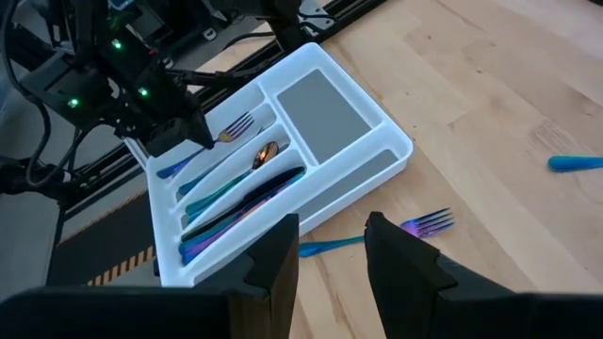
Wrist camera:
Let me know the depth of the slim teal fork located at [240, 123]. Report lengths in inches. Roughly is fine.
21
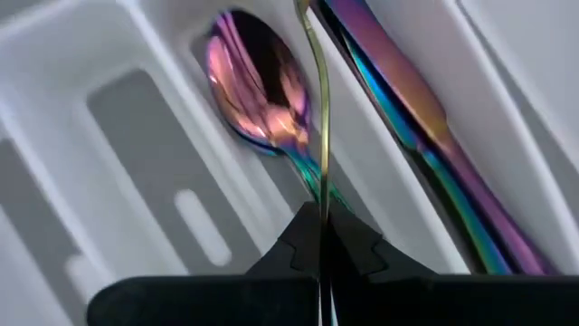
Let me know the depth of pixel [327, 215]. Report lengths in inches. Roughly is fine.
4
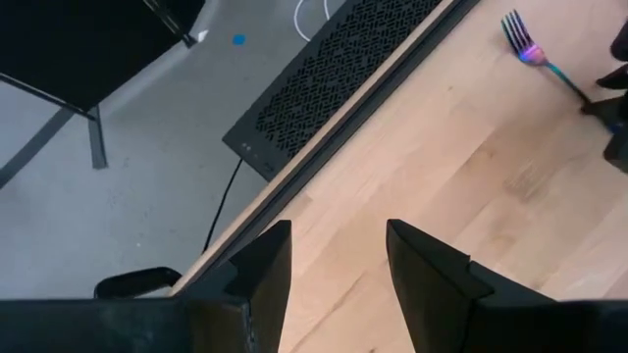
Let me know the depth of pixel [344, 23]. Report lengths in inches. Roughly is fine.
27
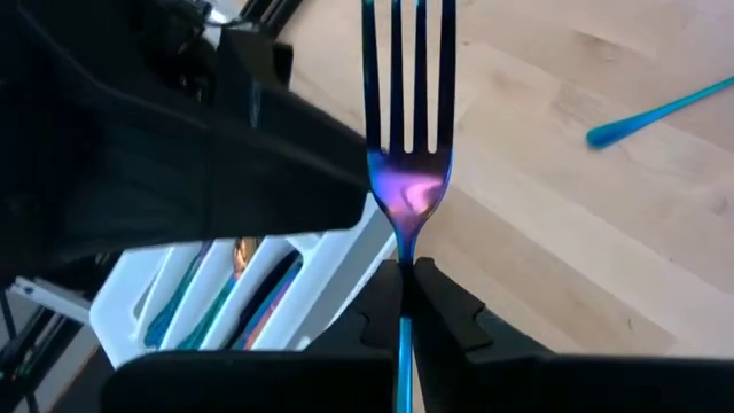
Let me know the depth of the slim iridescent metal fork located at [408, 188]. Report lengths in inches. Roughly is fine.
4
